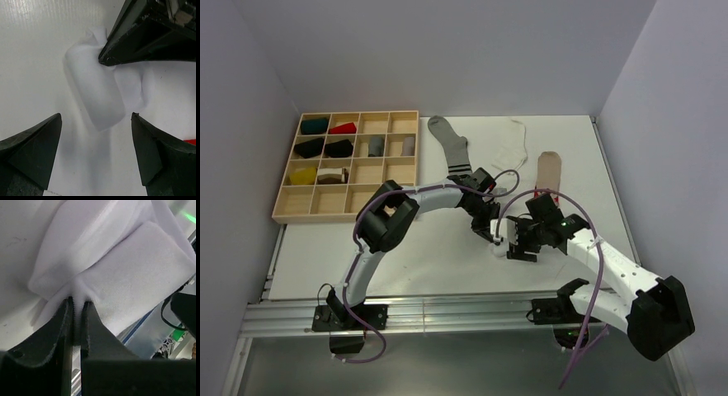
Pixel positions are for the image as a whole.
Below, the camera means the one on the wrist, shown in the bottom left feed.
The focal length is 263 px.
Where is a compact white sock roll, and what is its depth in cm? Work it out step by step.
Location: (118, 239)
Opposite edges: (43, 299), (171, 213)
Size in the image = √((171 - 43)² + (299 - 213)²) = 154 px
Real size ≈ 8.8 cm
Depth = focal length · real size / size in the image = 263 · 8.8 / 154 = 15.0 cm
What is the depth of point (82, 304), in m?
0.140
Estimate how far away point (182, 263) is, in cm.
14.4
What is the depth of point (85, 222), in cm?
11.9
